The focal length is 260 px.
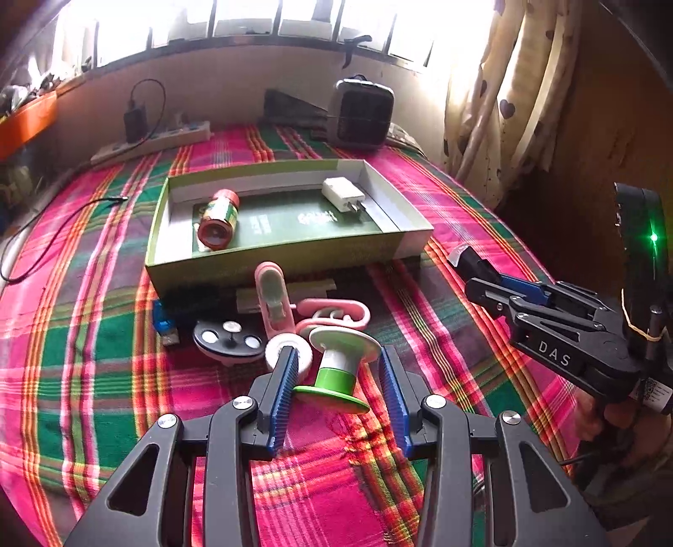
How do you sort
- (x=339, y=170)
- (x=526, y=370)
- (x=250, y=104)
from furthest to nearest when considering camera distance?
(x=250, y=104), (x=339, y=170), (x=526, y=370)

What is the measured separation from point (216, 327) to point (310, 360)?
0.060 metres

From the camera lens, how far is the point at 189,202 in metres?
0.245

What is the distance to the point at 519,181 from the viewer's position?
0.732m

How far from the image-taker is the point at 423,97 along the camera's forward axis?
1.826ft

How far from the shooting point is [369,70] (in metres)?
0.468

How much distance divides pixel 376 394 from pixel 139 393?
6.08 inches

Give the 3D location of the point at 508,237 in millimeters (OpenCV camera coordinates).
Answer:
(265, -76, 331)

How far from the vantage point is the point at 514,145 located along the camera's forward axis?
60.2 centimetres

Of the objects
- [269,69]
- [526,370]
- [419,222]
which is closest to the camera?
[526,370]

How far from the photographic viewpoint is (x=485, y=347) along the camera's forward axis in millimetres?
191

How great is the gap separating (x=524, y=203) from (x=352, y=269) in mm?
933

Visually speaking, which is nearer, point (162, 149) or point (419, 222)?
point (419, 222)

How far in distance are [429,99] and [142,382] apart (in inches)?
32.97

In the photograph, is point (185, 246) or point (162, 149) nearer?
point (185, 246)

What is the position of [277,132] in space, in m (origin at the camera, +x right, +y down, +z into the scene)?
(-0.118, -0.310, 0.447)

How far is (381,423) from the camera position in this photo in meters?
0.141

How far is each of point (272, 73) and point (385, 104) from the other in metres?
0.268

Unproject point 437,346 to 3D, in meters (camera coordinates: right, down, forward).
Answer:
(0.078, 0.046, 0.185)

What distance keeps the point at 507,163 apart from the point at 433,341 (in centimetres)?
82.1

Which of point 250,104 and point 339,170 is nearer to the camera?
point 339,170

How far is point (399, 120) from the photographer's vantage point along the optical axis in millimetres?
591

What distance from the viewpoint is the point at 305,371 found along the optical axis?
13.9cm
